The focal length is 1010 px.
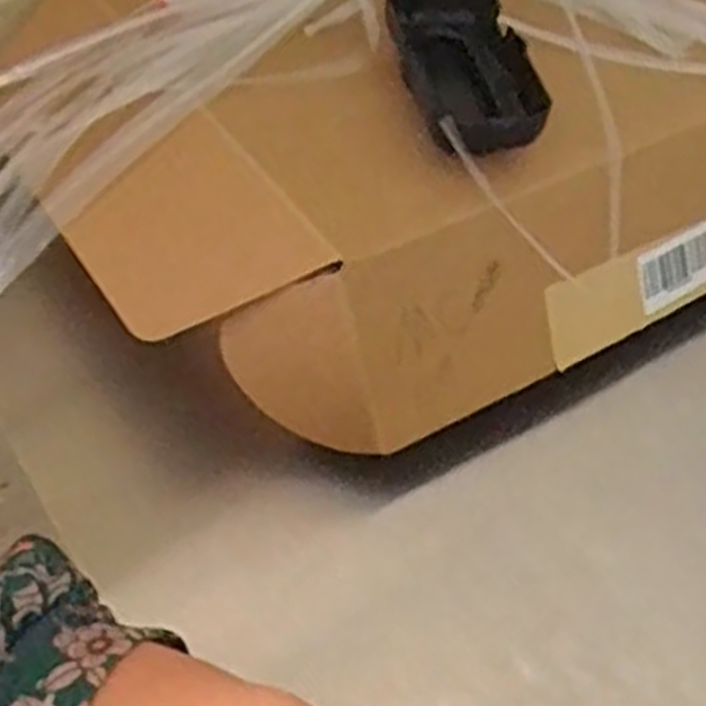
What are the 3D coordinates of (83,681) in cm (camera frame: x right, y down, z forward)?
(-6.8, 8.3, 25.4)

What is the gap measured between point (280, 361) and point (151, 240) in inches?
3.04

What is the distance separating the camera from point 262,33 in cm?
45.4

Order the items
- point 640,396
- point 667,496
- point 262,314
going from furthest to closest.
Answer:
point 640,396, point 667,496, point 262,314

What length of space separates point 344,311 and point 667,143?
17.3cm

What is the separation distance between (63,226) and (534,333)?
0.682ft

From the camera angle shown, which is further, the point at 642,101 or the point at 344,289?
the point at 642,101

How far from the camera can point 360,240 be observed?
39.4 cm

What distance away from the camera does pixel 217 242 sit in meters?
0.399

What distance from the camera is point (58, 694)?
251mm

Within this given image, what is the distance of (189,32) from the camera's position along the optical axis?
458mm

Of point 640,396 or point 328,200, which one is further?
point 640,396

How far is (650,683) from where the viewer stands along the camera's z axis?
0.377 metres

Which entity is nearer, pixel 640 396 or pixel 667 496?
pixel 667 496

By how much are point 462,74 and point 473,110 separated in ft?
0.073

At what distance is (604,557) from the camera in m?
0.412

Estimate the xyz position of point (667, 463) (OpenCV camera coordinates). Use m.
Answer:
(0.139, 0.049, 0.446)

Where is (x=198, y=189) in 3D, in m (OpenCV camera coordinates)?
(-0.064, -0.068, 0.419)

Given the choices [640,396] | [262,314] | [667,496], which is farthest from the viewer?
[640,396]

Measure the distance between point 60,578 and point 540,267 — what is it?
23.9 centimetres

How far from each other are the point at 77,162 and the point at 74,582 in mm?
217

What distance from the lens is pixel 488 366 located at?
42.5 cm

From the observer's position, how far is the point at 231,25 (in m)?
0.457
